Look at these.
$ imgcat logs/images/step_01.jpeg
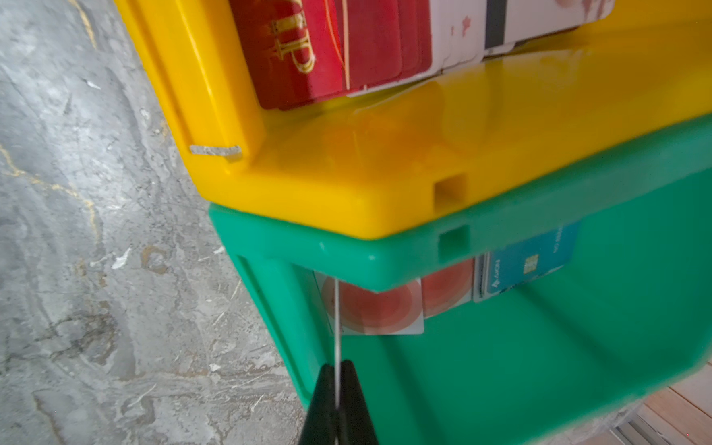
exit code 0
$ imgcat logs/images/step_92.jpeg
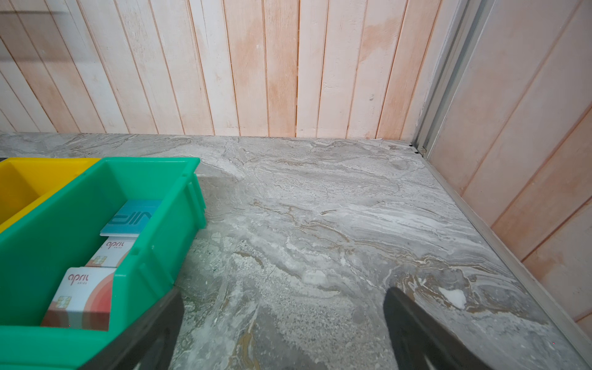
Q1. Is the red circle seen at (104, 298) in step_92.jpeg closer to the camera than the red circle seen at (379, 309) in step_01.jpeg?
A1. no

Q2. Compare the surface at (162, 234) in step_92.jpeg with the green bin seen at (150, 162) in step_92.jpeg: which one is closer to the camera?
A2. surface at (162, 234) in step_92.jpeg

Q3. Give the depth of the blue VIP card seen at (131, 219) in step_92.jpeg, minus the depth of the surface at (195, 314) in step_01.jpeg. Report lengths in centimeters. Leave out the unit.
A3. 11.1

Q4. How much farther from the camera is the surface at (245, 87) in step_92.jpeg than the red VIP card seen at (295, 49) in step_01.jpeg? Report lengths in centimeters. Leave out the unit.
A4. 36.0

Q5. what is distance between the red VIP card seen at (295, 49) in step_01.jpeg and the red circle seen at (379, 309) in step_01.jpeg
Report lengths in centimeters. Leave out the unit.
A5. 12.1

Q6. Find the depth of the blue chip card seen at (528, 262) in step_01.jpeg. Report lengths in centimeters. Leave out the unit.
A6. 15.7

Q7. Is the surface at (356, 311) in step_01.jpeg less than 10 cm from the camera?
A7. no

